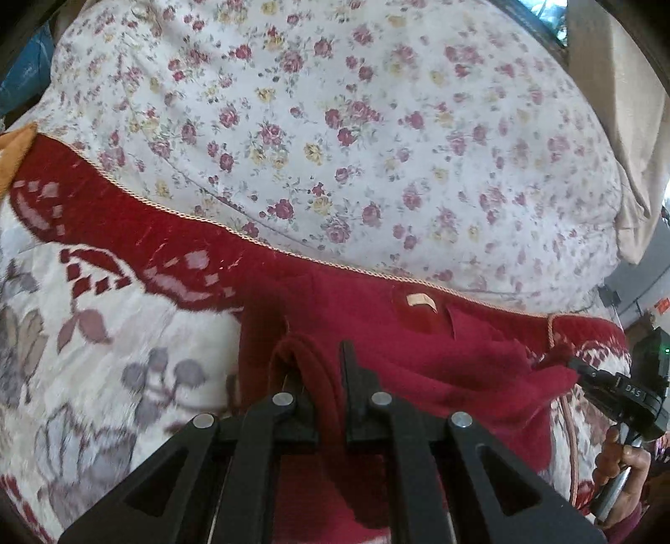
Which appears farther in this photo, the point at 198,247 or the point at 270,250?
the point at 270,250

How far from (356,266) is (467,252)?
0.581 ft

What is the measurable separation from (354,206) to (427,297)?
0.510 ft

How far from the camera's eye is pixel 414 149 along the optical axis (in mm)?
292

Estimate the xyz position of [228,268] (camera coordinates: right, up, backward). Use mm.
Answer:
(-116, 14, -271)

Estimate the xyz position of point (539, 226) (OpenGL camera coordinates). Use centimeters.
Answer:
(41.0, 10.7, -37.8)

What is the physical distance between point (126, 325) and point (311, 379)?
0.194 m

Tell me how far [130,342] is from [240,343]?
101 mm

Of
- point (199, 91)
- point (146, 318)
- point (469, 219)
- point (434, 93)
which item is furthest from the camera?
point (469, 219)

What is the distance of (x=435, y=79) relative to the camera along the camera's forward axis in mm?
249

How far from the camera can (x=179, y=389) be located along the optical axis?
0.534ft

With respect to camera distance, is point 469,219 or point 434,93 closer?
point 434,93

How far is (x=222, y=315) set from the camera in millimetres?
225

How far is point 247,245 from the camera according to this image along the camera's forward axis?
31.0 centimetres

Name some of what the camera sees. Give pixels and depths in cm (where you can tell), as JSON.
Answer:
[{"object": "small dark red garment", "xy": [419, 352]}, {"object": "floral bedsheet", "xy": [335, 126], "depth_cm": 27.5}, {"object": "pale neck label", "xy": [421, 300], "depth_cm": 32.6}]

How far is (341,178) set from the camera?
11.65 inches

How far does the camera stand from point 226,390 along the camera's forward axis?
17.8cm

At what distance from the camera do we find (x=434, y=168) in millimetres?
304
